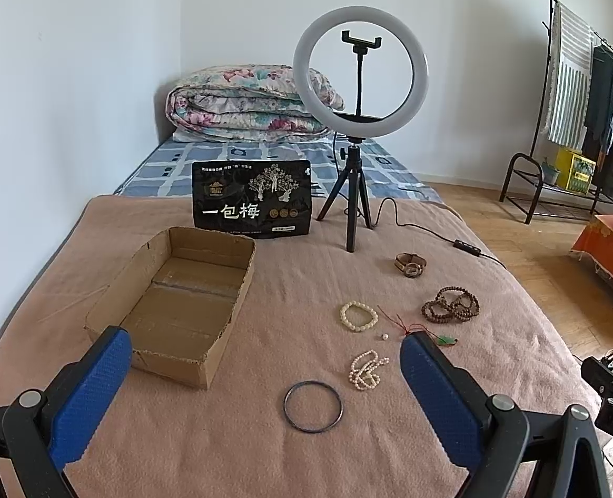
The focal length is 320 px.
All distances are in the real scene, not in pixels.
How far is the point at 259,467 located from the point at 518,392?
0.38 m

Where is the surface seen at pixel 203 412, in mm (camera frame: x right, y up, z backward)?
(-112, -190, -325)

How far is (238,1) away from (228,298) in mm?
1630

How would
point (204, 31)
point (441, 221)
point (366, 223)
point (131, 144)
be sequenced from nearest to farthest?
point (366, 223), point (441, 221), point (131, 144), point (204, 31)

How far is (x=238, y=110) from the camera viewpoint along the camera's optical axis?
1.23 meters

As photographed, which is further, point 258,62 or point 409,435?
point 258,62

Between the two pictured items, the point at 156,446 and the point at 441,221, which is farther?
the point at 441,221

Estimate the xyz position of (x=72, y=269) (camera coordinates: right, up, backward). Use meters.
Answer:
(-0.420, -0.041, -0.478)

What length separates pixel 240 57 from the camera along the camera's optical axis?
1.50 metres

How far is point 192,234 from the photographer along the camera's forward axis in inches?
20.91

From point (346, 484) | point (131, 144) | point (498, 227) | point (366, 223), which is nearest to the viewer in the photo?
point (346, 484)

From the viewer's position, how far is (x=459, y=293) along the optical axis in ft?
1.84

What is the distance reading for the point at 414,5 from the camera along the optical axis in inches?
56.79

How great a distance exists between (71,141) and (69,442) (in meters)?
0.73

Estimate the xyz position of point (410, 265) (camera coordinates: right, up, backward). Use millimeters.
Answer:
(196, -30, -589)

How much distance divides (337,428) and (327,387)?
5.8 centimetres

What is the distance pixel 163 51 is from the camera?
1124mm

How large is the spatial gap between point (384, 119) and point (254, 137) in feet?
2.78

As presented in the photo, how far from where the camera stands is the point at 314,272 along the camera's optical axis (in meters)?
0.57

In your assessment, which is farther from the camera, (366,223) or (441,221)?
(441,221)

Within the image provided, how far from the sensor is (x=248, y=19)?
4.558 ft

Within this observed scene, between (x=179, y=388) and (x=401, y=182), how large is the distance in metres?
0.97

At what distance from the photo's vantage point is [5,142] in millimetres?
332
